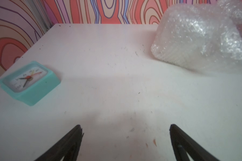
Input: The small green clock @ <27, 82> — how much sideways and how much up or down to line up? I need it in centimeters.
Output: Left 16.6 cm; up 1.4 cm
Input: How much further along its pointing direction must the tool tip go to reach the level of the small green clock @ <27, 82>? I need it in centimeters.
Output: 7.3 cm
